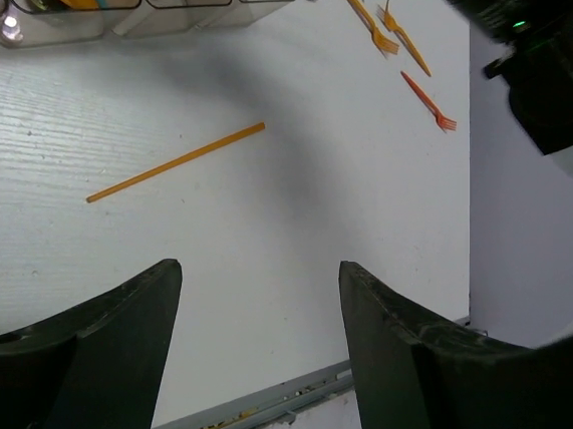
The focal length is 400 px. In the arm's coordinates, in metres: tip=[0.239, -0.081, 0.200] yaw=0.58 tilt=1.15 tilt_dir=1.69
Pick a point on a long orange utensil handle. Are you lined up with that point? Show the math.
Long orange utensil handle: pixel (256, 128)
Going straight down, the gripper lands at: (81, 260)
Error right in the picture ≈ 0.160 m
Error up in the picture ≈ 0.132 m
Picture right, in the arm's axes = (cos(yaw), sin(yaw)) = (cos(0.58), sin(0.58)) = (0.836, 0.548)
Picture up, in the arm's axes = (-sin(yaw), cos(yaw)) = (-0.548, 0.836)
Move = error right × picture right + error up × picture up = 0.160 × (0.836, 0.548) + 0.132 × (-0.548, 0.836) = (0.061, 0.198) m
Target = tip + move = (0.239, -0.081) + (0.061, 0.198) = (0.300, 0.117) m
Length of the move = √(0.061² + 0.198²) = 0.207 m
Lined up (within 0.02 m)? 0.207 ≥ 0.02, so no
